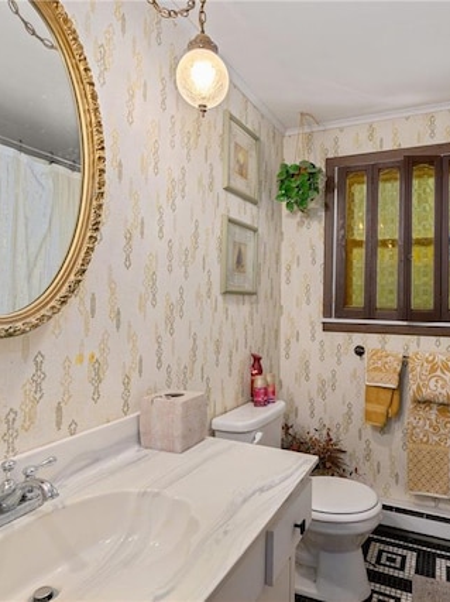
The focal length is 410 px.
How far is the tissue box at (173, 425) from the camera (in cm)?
129.1
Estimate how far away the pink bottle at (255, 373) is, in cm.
215.8
